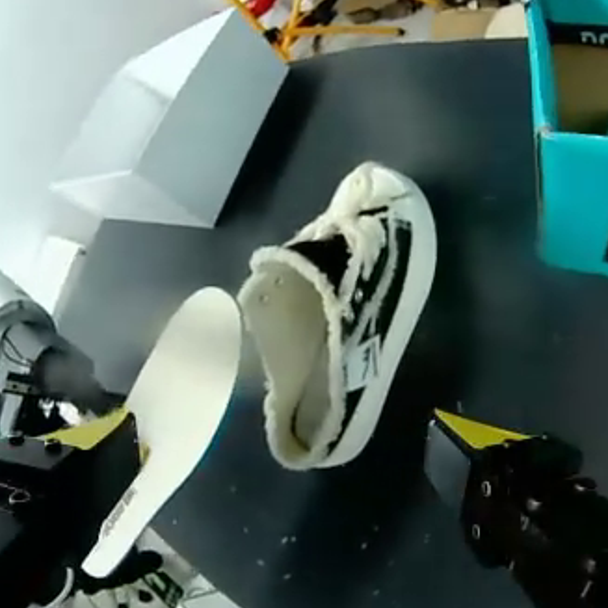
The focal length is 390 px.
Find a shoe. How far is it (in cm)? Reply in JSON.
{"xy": [352, 315], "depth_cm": 24.9}
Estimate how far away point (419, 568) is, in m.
0.227
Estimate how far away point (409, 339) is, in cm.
30.7
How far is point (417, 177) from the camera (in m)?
0.357
